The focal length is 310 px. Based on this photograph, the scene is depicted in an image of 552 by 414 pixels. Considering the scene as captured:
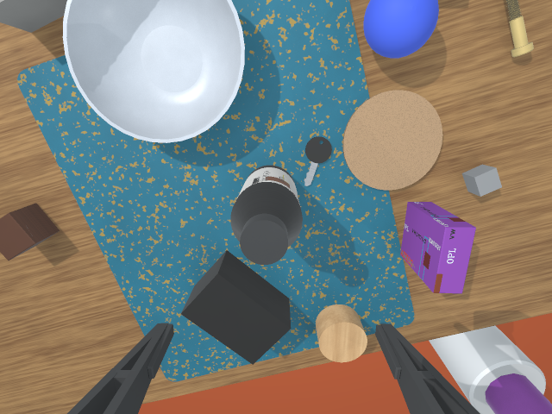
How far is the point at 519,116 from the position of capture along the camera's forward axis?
11.91 inches

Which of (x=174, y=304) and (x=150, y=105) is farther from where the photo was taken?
(x=174, y=304)

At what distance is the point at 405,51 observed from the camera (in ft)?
0.815

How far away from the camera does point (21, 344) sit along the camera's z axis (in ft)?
1.260

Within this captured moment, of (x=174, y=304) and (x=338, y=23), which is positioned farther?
(x=174, y=304)

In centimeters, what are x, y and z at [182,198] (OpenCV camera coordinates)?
(-9.9, -0.9, 32.7)

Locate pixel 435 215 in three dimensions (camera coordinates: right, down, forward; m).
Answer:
(0.144, 0.007, 0.281)

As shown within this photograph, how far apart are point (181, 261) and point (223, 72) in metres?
0.203

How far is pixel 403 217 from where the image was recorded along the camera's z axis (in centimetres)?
33.3

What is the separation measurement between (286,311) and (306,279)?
4.4 centimetres

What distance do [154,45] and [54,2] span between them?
0.265 feet

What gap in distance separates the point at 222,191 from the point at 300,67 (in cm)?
14.3

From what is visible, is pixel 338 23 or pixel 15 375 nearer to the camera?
pixel 338 23

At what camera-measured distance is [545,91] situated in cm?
29.6

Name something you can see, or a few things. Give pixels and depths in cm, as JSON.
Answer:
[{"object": "bottle", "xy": [266, 215], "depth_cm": 19.7}, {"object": "bowl", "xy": [155, 63], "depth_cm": 28.6}, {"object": "cylinder", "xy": [341, 334], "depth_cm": 33.5}, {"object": "block", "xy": [239, 308], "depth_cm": 30.3}, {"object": "key", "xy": [316, 155], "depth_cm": 31.0}, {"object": "ball", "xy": [399, 25], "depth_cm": 23.1}]

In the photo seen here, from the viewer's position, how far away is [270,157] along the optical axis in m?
0.314

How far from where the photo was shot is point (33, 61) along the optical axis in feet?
0.958

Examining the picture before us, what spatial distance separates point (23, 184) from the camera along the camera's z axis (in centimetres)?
32.6
